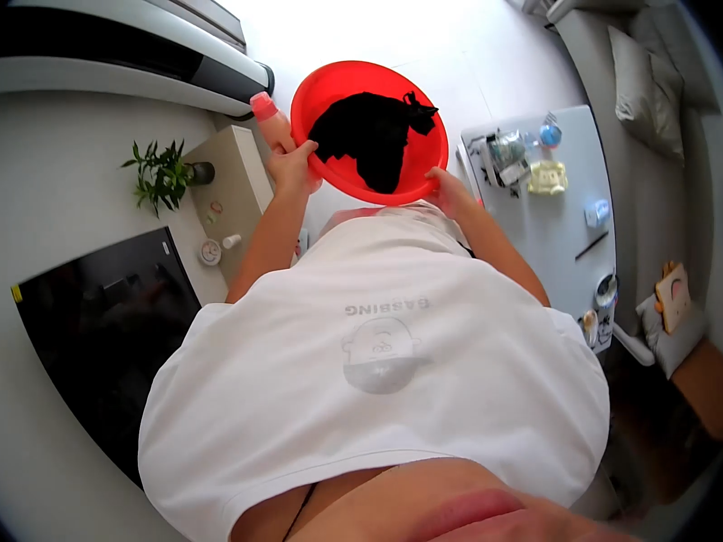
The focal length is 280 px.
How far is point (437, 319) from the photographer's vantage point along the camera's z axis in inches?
9.36

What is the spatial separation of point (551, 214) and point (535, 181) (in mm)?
182

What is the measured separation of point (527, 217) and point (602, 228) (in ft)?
1.276

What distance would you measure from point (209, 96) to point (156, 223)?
0.652 meters

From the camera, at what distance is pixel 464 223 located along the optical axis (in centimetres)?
50.4

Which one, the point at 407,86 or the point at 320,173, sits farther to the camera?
the point at 407,86

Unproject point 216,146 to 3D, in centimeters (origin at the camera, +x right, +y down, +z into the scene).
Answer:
(-69.9, -60.7, 112.5)

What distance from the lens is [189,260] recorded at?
1.019 m

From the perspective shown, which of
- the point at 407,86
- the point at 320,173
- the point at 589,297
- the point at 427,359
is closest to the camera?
the point at 427,359

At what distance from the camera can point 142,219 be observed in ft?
2.619

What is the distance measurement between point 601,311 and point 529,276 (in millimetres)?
1079

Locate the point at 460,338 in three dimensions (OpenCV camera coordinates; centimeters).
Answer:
(8.5, 5.7, 22.2)

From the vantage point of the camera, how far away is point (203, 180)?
1074mm

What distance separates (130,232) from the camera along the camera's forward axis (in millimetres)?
736

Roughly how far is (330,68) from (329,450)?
0.655m

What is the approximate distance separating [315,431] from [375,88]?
2.247ft

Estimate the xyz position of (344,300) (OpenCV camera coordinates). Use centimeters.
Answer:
(-1.6, 2.8, 26.1)

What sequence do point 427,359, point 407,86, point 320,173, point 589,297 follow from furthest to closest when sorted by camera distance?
point 589,297 > point 407,86 > point 320,173 > point 427,359

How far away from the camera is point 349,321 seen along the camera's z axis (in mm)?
242

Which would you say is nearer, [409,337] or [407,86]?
[409,337]

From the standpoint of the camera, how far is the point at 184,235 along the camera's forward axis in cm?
102.5

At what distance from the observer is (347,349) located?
223 mm
